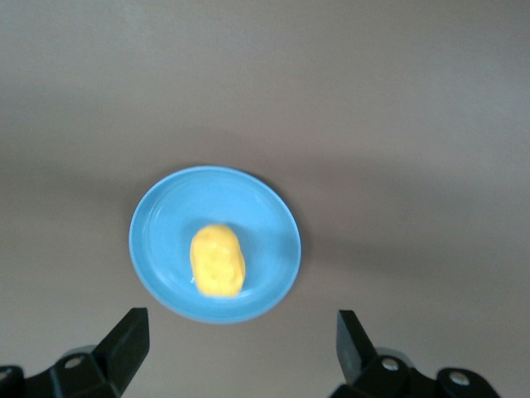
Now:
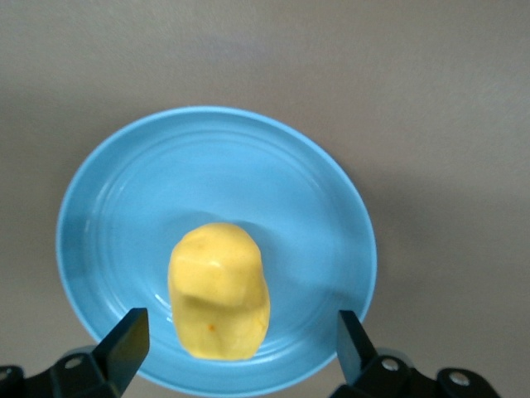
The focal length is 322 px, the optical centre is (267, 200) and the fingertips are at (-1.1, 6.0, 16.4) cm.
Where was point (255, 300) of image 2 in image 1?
[236, 263]
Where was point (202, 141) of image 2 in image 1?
[204, 181]
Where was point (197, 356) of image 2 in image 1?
[207, 294]
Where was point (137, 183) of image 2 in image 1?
[170, 204]
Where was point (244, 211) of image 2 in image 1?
[229, 216]
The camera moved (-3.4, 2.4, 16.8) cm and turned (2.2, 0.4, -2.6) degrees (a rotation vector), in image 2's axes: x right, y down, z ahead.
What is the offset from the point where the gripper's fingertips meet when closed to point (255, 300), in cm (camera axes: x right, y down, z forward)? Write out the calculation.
Match in image 1: (236, 263)
Lens distortion: small
Without the rotation = (236, 263) rotated by (-2.2, -0.4, 2.6) degrees = (230, 274)
Shift in y = 274 - 300 = -26 px
Pixels from centre = 274 - 200 = 74 px
Depth = (focal length * move down - pixels from centre * move ahead) / shift = (322 * 2.4 - 74 * 16.8) / (-26) = (772.8 - 1243.2) / (-26) = -470.4 / (-26) = 18.1 cm
Right of the camera = (x - centre x) * depth / focal length = (255 - 267) * 18.1 / 322 = -0.7 cm
Down from the camera = (y - centre y) * depth / focal length = (300 - 200) * 18.1 / 322 = 5.6 cm
Offset = (right, down, depth) - fingertips = (-0.7, 5.6, 18.1) - (-1.1, 6.0, 16.4) = (0.4, -0.4, 1.7) cm
Between the fingers? no
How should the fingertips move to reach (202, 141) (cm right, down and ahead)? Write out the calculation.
Match in image 1: (204, 181)
Lens distortion: small
Without the rotation = (204, 181) rotated by (-2.2, -0.4, 2.6) degrees = (202, 190)
Shift in y = 190 - 141 = 49 px
Pixels from centre = 190 - 200 = -10 px
Depth = (focal length * move down - pixels from centre * move ahead) / shift = (322 * 2.4 - (-10) * 16.8) / 49 = (772.8 - (-168)) / 49 = 940.8 / 49 = 19.2 cm
Right of the camera = (x - centre x) * depth / focal length = (202 - 267) * 19.2 / 322 = -3.9 cm
Down from the camera = (y - centre y) * depth / focal length = (141 - 200) * 19.2 / 322 = -3.5 cm
Offset = (right, down, depth) - fingertips = (-3.9, -3.5, 19.2) - (-1.1, 6.0, 16.4) = (-2.8, -9.5, 2.8) cm
Between the fingers? no
